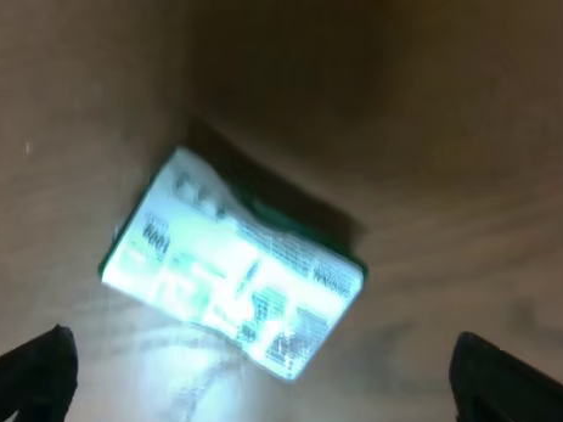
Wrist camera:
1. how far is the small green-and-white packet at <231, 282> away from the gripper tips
49 mm
